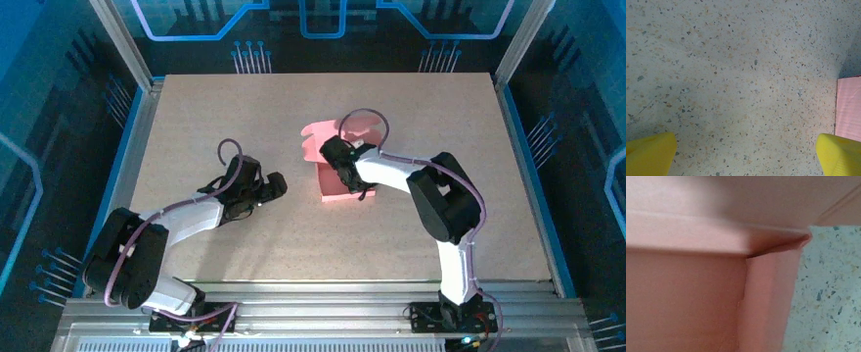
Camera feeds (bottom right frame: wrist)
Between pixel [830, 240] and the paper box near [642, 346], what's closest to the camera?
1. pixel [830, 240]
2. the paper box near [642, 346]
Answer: 2
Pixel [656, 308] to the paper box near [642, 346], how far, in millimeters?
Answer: 14 millimeters
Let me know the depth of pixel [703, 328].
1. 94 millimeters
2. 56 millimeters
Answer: 1
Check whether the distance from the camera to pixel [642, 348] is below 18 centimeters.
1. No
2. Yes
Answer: 2
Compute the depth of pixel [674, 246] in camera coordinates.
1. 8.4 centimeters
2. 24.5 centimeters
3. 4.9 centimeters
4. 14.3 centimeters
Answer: 1
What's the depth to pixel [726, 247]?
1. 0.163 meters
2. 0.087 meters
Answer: 2
